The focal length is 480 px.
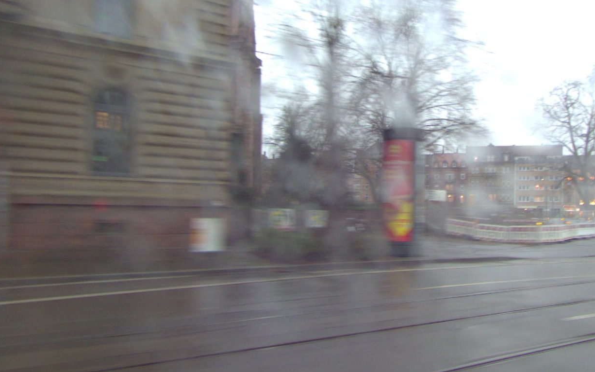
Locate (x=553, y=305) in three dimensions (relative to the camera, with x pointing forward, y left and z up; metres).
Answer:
(7.38, -4.21, -1.89)

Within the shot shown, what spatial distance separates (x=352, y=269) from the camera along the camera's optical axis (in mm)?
14739

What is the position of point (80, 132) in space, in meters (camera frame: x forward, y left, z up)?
(17.34, 7.30, 1.71)

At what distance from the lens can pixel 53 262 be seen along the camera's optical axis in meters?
13.7

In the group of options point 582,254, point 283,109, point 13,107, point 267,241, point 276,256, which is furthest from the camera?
point 283,109

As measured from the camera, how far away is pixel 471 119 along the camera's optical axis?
37.7 metres

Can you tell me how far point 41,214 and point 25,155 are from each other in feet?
6.19

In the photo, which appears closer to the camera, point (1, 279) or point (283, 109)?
point (1, 279)

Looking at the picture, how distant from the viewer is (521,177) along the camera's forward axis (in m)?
29.1

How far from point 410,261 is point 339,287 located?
2.63m

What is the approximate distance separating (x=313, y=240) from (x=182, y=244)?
6.35 meters

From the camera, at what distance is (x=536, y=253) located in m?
28.2

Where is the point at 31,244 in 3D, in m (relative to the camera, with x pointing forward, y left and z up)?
(16.30, 8.44, -1.82)

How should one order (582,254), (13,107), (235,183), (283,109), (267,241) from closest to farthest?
(267,241) → (13,107) → (582,254) → (235,183) → (283,109)

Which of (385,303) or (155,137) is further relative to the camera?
(155,137)

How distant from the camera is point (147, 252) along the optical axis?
17.3m

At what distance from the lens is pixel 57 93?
17036mm

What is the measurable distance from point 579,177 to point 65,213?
61.2 m

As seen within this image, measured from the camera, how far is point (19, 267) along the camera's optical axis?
43.0ft

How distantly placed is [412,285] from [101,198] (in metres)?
11.1

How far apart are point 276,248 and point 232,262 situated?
4.40 ft

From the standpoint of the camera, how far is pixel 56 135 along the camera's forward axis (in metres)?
16.9

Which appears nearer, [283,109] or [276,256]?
[276,256]
